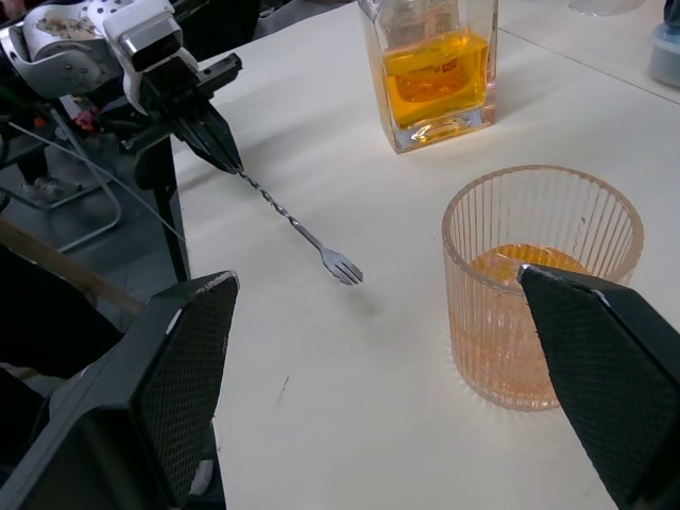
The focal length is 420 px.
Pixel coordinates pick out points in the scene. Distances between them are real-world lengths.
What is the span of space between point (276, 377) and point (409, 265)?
108 millimetres

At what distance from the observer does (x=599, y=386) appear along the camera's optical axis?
7.3 cm

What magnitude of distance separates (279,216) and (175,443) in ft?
0.902

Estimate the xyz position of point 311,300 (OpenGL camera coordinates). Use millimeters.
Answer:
(-18, -33, -271)

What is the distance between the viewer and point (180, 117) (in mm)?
330

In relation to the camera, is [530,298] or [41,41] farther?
[41,41]

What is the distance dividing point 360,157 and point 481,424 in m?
0.240

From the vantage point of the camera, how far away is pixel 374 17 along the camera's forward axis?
293 mm

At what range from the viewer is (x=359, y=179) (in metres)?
0.347

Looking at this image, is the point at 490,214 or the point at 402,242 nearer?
the point at 490,214

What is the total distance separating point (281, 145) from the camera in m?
0.406

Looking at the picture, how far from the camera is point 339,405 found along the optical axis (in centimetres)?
22.1

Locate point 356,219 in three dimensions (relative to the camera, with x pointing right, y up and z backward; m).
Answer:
(0.012, 0.023, -0.313)

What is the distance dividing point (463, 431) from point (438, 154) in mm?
221

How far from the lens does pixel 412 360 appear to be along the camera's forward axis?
9.02 inches

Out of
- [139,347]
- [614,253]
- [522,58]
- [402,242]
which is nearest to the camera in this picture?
[139,347]

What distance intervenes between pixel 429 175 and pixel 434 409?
0.185 metres

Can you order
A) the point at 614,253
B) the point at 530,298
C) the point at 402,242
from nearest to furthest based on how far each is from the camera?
1. the point at 530,298
2. the point at 614,253
3. the point at 402,242

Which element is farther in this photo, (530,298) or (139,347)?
(530,298)

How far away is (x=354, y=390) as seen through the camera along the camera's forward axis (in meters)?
0.225

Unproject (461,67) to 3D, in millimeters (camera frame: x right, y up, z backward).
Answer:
(91, 137, -311)

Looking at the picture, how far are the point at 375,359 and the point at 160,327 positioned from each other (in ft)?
0.592

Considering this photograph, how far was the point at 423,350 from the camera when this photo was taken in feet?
0.761
